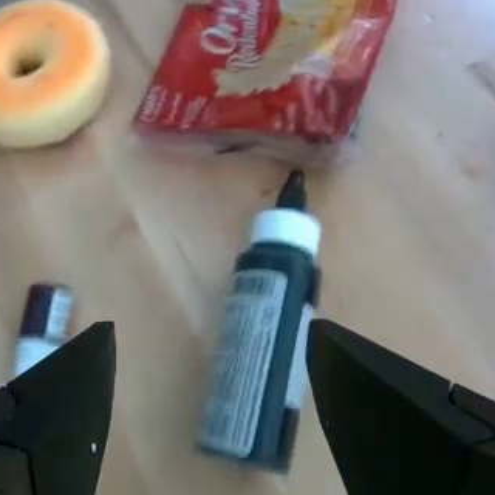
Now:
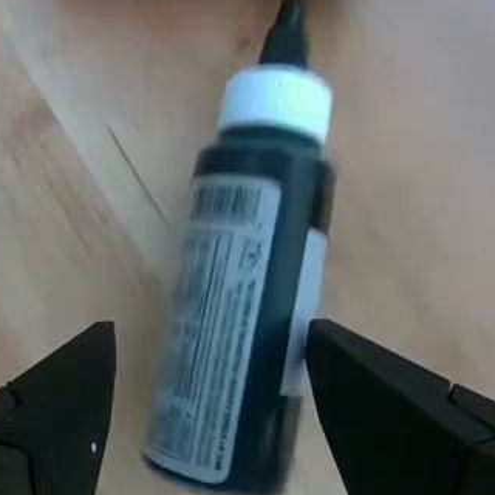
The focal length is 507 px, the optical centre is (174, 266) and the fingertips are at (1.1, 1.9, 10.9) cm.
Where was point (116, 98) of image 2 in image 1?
[180, 218]
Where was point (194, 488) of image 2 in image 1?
[228, 460]
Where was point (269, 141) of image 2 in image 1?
[282, 251]
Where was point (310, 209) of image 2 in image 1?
[305, 292]
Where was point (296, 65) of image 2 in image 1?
[299, 209]
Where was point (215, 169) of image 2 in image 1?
[248, 266]
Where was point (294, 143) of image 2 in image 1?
[297, 253]
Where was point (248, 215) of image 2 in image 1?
[267, 292]
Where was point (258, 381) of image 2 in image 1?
[272, 392]
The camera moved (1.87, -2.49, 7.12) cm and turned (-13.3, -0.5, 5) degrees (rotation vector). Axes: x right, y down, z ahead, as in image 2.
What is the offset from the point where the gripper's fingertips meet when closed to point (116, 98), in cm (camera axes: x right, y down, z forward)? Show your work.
Same point in image 1: (180, 218)
Lens distortion: small
Corrected for the turn = (180, 218) rotated by (13.3, 0.5, -5) degrees = (175, 94)
Parallax in x = 175 - 116 = 59 px
Pixels from centre = 175 - 174 = 1 px
Depth = (focal length * move right - pixels from centre * move ahead) / parallax = (507 * 1.87 - 1 * 7.12) / 59 = (948.09 - 7.12) / 59 = 940.97 / 59 = 15.9 cm
Right of the camera = (x - centre x) * depth / focal length = (116 - 174) * 15.9 / 507 = -1.8 cm
Down from the camera = (y - centre y) * depth / focal length = (98 - 266) * 15.9 / 507 = -5.3 cm
From the fingertips = (right, down, depth) - fingertips = (-1.8, -5.3, 15.9) - (1.1, 1.9, 10.9) = (-2.9, -7.2, 5.0) cm
Is that point where the fingertips would close? no
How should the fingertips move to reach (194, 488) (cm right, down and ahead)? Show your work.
Same point in image 1: (228, 460)
Lens distortion: small
Corrected for the turn = (228, 460) rotated by (13.3, 0.5, -5) degrees = (240, 329)
Parallax in y = 329 - 488 = -159 px
Pixels from centre = 329 - 266 = 63 px
Depth = (focal length * move down - pixels from centre * move ahead) / parallax = (507 * (-2.49) - 63 * 7.12) / (-159) = (-1262.43 - 448.56) / (-159) = -1710.99 / (-159) = 10.8 cm
Right of the camera = (x - centre x) * depth / focal length = (194 - 174) * 10.8 / 507 = 0.4 cm
Down from the camera = (y - centre y) * depth / focal length = (488 - 266) * 10.8 / 507 = 4.7 cm
From the fingertips = (right, down, depth) - fingertips = (0.4, 4.7, 10.8) - (1.1, 1.9, 10.9) = (-0.7, 2.8, -0.1) cm
Is that point where the fingertips would close? no
